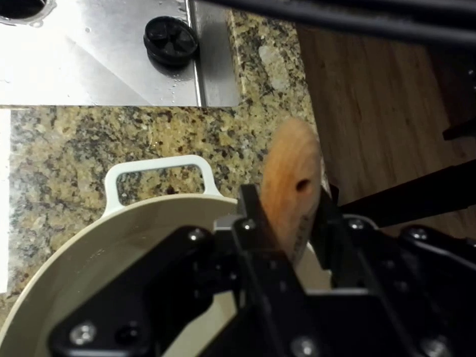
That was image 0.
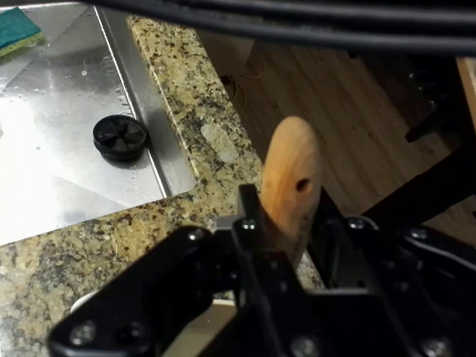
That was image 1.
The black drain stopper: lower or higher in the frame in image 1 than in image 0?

lower

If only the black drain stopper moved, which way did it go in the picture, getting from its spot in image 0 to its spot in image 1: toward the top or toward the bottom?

toward the bottom

